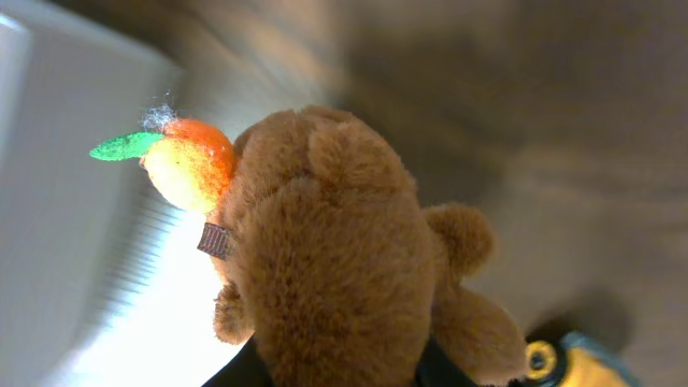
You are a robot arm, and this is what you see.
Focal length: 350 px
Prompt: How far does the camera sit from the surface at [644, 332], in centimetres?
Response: 23.3cm from the camera.

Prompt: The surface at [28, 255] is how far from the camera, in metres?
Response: Its depth is about 0.202m.

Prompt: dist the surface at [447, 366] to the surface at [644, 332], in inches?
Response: The distance is about 10.4in.

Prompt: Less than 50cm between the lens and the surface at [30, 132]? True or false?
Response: true

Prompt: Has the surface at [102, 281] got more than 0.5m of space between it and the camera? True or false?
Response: false

